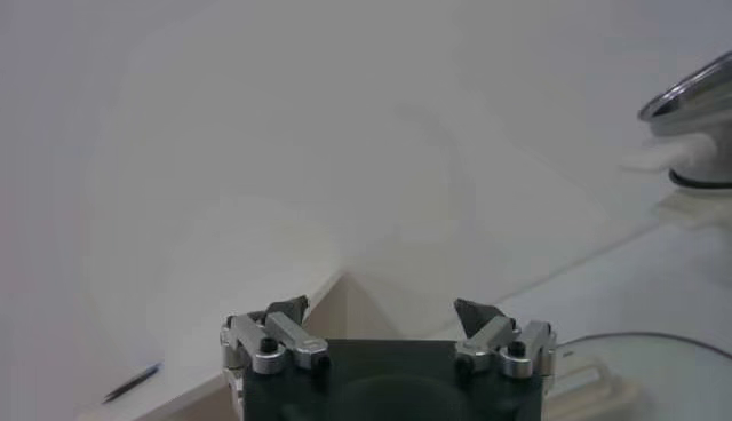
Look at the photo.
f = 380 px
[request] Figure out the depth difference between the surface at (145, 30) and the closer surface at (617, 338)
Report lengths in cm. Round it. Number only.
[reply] 26
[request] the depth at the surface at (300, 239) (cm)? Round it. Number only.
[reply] 75
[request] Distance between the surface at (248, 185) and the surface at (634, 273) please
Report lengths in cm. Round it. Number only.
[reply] 67
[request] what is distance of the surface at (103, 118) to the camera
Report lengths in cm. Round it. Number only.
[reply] 76
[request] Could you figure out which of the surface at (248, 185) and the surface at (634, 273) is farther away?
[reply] surface at (248, 185)
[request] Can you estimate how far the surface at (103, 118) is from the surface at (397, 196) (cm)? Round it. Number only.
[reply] 62
